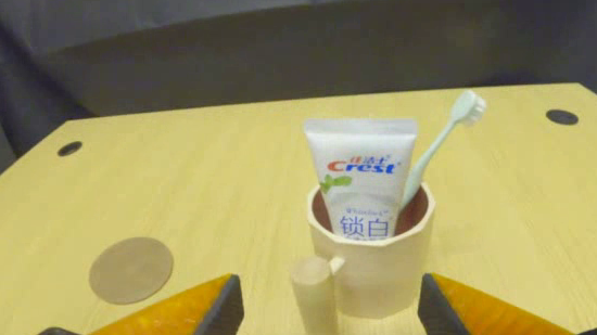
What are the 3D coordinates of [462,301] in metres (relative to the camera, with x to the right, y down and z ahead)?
(0.060, 0.060, 0.112)

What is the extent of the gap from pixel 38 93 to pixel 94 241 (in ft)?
2.012

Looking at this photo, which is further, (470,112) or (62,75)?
(62,75)

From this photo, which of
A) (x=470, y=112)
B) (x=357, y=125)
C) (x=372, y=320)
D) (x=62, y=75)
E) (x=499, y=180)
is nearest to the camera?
(x=357, y=125)

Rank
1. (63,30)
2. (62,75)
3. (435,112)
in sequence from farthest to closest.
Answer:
(62,75) → (63,30) → (435,112)

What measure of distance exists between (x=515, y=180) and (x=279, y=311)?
286mm

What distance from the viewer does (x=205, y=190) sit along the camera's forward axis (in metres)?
0.403

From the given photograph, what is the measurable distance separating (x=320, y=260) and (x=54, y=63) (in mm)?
776

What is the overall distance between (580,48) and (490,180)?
0.420 m

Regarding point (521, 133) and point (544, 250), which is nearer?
point (544, 250)

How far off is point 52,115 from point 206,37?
507mm

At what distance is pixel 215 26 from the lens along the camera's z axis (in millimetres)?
535

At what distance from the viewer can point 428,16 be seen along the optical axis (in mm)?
480

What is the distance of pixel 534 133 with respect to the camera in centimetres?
39.5

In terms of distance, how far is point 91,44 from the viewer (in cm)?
57.2

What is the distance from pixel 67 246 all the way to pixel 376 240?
35.5cm

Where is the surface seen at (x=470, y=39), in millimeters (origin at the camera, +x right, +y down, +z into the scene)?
(287, -240, 493)

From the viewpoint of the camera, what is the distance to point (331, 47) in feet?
1.777

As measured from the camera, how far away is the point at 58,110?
70.2 centimetres

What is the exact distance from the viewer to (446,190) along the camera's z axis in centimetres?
34.1

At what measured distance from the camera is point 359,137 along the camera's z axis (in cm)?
15.2

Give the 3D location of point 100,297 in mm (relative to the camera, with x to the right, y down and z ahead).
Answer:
(-192, 146, 272)

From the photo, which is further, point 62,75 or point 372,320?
point 62,75
